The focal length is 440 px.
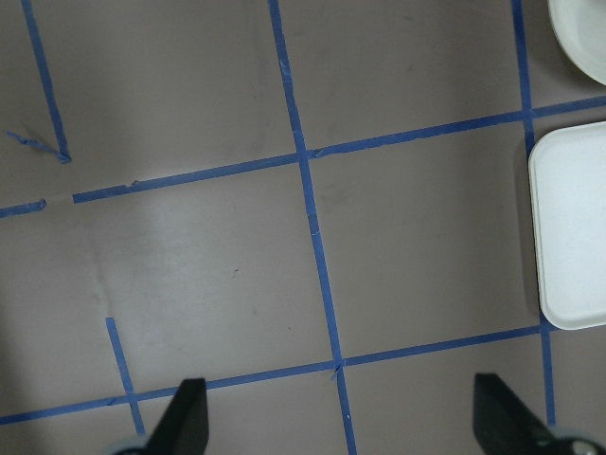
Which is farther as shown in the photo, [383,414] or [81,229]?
[383,414]

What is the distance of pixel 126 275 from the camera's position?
0.489m

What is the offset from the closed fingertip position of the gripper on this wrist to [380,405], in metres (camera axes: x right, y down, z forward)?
(0.077, 0.151, 0.358)

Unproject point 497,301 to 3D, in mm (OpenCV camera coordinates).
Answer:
(217, 84, 495)

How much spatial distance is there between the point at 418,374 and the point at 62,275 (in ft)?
1.370

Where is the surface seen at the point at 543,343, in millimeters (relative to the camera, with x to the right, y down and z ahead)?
(274, 133, 504)

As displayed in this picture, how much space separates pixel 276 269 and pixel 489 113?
28.0 centimetres

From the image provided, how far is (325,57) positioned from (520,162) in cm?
23.3

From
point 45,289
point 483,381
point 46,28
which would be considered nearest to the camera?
point 483,381

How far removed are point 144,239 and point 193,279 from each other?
0.225 feet

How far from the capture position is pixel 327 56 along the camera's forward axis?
44.8 cm

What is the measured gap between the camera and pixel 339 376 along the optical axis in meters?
0.512

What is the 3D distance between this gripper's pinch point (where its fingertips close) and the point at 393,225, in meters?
0.336

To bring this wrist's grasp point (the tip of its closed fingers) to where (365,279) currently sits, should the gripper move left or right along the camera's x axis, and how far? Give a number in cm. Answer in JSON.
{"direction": "right", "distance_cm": 5.5}

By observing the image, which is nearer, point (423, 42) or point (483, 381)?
point (483, 381)

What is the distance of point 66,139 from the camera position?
46.2 centimetres

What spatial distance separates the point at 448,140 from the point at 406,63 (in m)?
0.091

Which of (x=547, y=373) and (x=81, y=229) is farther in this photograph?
(x=547, y=373)

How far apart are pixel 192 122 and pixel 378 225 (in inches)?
8.85

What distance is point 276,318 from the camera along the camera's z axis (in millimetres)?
499

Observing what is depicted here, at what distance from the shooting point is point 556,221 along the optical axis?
477 millimetres

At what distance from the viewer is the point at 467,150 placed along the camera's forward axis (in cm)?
46.5

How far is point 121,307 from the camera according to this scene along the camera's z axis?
0.496m

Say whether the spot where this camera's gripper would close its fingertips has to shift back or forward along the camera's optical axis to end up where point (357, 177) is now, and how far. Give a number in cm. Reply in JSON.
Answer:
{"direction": "forward", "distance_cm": 31.0}

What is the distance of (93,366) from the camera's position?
1.670 ft

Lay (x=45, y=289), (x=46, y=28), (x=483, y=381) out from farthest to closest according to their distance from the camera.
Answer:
(x=45, y=289) > (x=46, y=28) > (x=483, y=381)

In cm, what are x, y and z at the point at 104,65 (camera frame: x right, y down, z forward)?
(-20.5, -16.5, 44.9)
